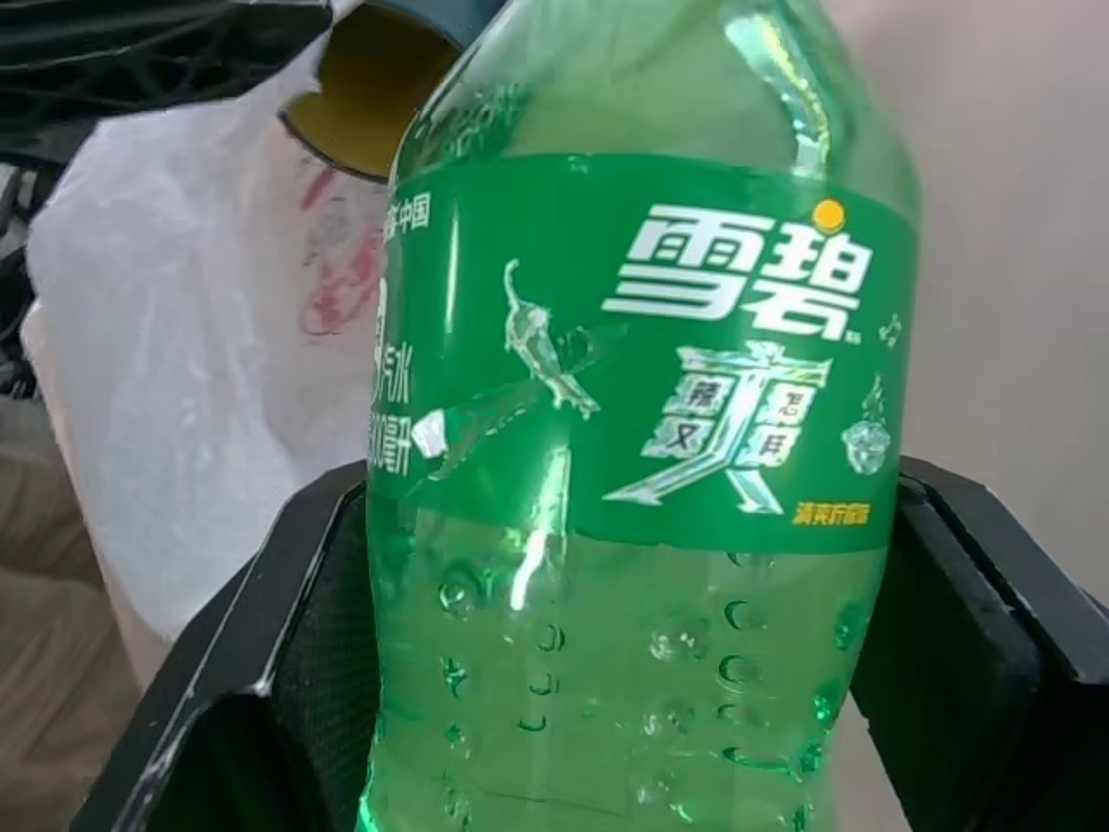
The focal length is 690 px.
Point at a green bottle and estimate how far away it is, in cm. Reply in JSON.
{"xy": [645, 316], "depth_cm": 6.1}
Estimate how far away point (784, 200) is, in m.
0.06
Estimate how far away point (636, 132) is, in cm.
6.2
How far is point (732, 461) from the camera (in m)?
0.06
